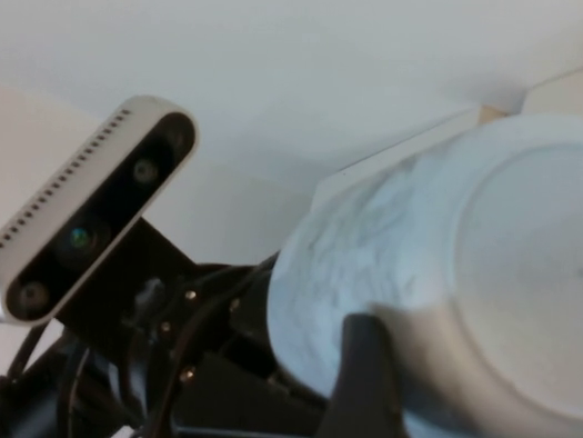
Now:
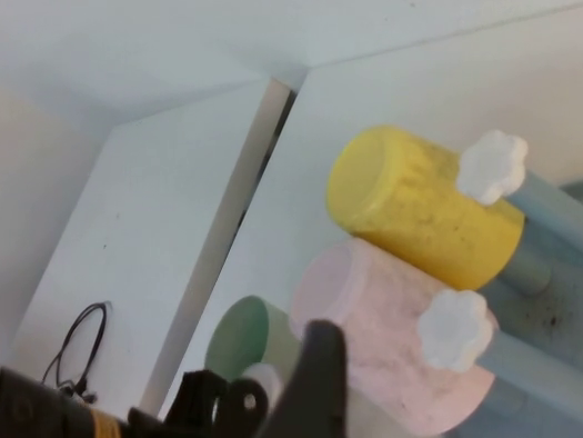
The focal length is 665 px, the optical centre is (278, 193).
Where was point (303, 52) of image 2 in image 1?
[520, 73]
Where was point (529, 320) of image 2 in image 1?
out of view
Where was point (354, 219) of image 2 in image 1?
out of view
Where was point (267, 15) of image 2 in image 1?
[475, 42]
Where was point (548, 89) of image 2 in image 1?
out of view
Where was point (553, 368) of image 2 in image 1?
out of view
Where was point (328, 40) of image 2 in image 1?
[550, 55]
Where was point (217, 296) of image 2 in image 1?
hidden
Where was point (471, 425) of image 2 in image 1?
out of view
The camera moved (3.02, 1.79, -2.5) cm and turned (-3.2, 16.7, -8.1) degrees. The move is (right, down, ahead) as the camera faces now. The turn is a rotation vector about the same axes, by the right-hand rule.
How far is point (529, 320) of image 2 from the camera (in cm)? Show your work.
In image 1: out of view, so can't triangulate
Depth by eye: about 39.6 cm
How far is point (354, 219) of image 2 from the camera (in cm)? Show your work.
In image 1: out of view, so can't triangulate
Depth by eye: about 33.2 cm
